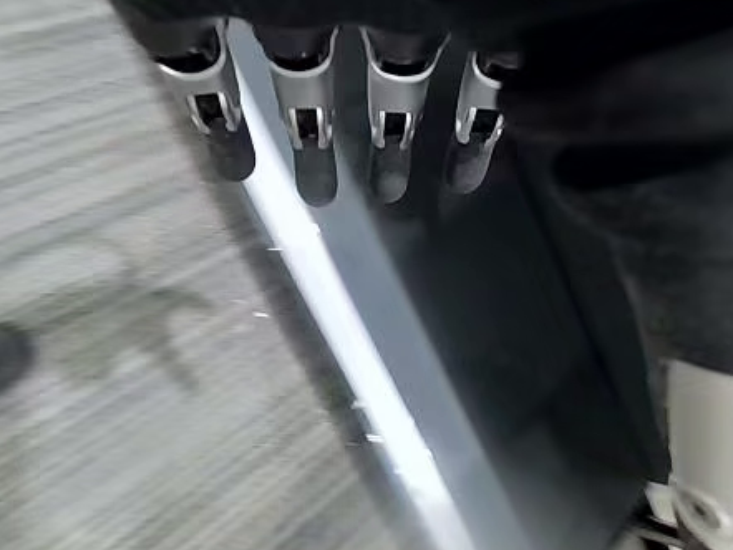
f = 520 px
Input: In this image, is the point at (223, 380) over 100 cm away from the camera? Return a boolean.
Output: false
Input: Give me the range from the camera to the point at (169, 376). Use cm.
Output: approx. 51.9 cm
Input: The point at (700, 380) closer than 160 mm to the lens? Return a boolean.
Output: true
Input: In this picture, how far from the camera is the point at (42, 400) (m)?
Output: approx. 0.471 m
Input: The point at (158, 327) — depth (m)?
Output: approx. 0.519 m
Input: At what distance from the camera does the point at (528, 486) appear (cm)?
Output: approx. 52.3 cm
